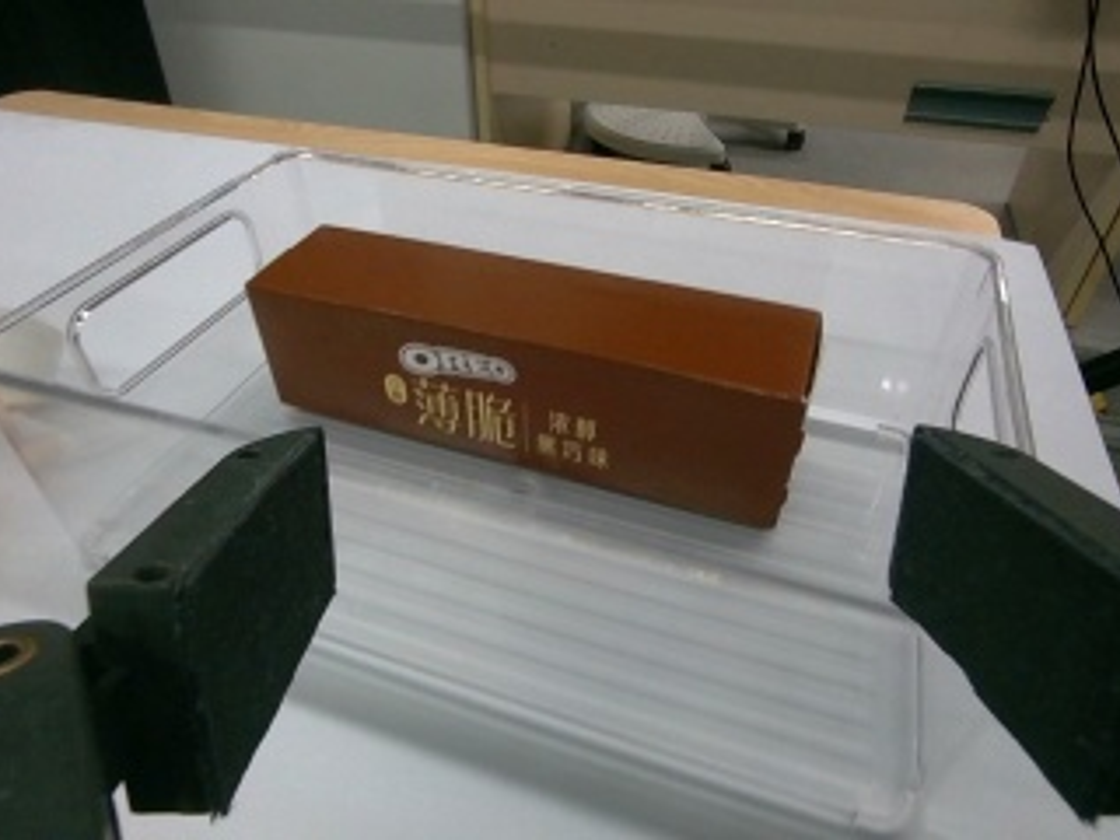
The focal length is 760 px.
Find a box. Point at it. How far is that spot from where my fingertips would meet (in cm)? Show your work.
Where the fingertips would meet: at (608, 463), depth ≈ 11.2 cm
Box: at (540, 376), depth ≈ 23.3 cm
Ahead = object depth − fingertip depth = 23.3 − 11.2 = 12.1 cm
Right of the fingertips ≈ -1.1 cm
Down from the fingertips ≈ -2.0 cm
Straight-line distance = √(ahead² + right² + down²) = √(12.1² + (-1.1)² + (-2.0)²) = 12.3 cm
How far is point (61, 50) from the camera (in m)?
1.285
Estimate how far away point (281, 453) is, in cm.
8.8
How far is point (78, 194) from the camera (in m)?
0.454
